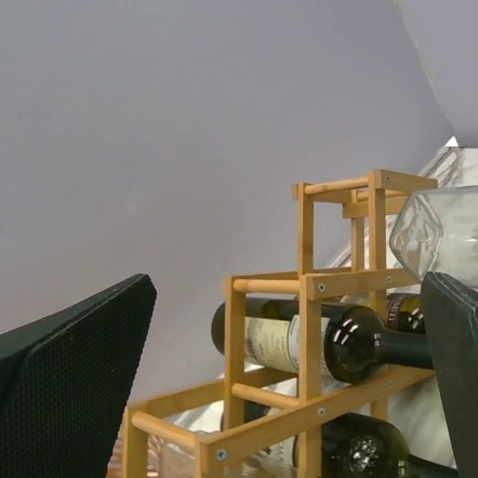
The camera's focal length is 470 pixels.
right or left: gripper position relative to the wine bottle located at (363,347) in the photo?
Left.
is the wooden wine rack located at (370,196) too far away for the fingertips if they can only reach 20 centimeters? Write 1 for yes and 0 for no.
1
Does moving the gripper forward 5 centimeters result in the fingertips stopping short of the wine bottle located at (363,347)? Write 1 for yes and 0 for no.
1
